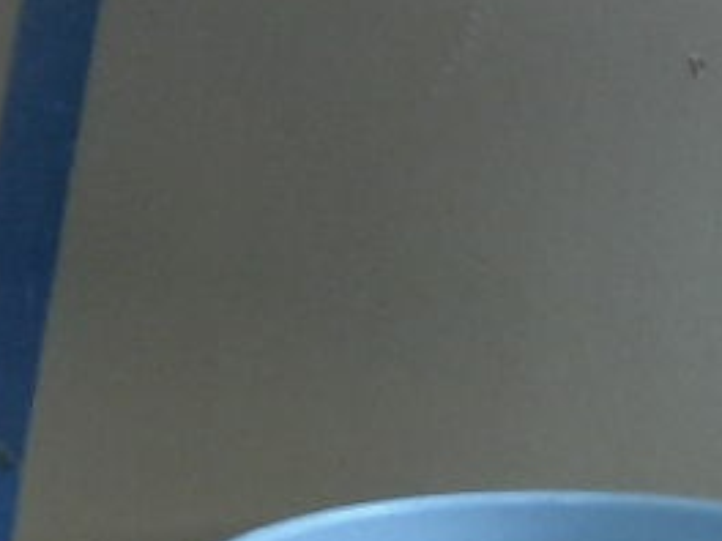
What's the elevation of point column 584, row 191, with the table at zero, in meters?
~0.000 m
